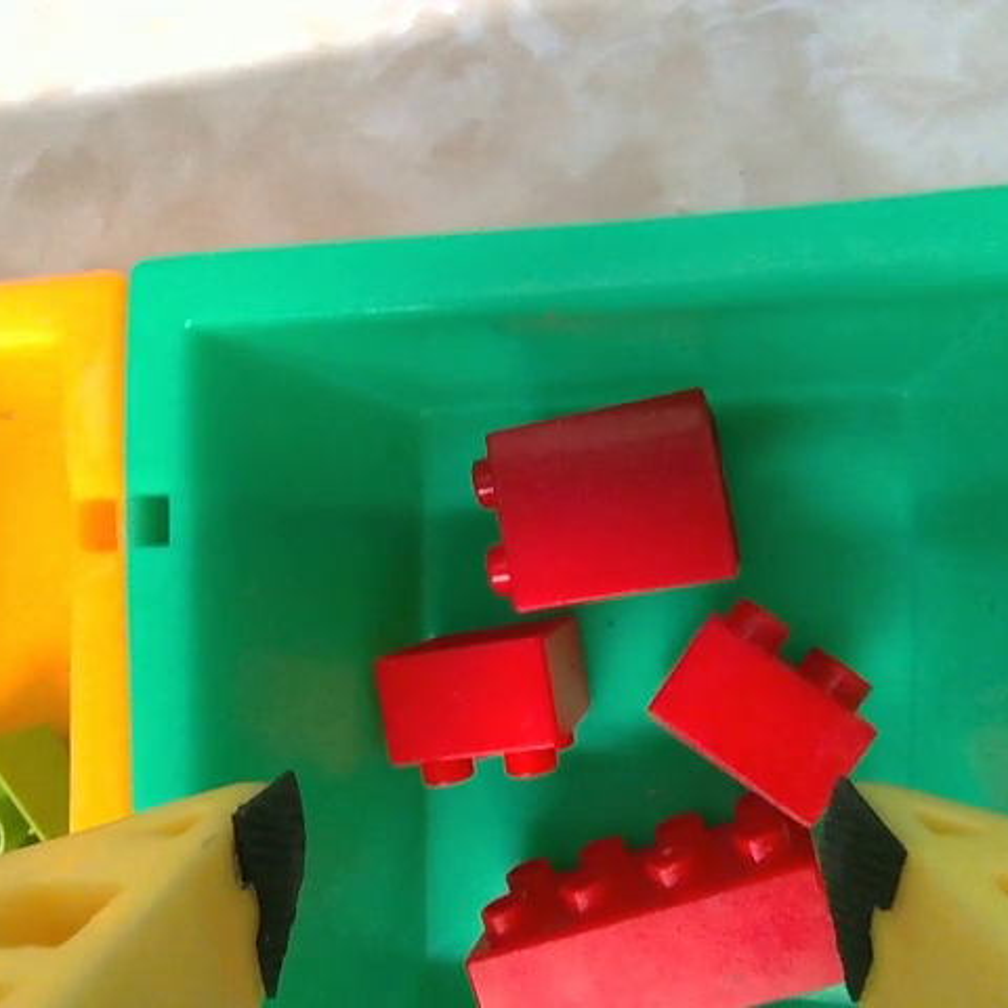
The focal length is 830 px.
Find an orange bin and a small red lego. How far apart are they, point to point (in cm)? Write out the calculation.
Orange bin: pixel (1, 376), depth: about 13.2 cm
Small red lego: pixel (500, 691), depth: about 14.3 cm
Offset in the image plane: about 9.6 cm
Depth offset = 14.3 - 13.2 = 1.1 cm
Straight-line distance = sqrt(offset in the image plane^2 + depth offset^2) = sqrt(9.6^2 + 1.1^2) = 9.7 cm
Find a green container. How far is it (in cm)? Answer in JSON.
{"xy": [925, 366], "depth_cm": 13.4}
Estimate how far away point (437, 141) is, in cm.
18.4
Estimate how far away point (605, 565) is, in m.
0.139
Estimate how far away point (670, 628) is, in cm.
16.8
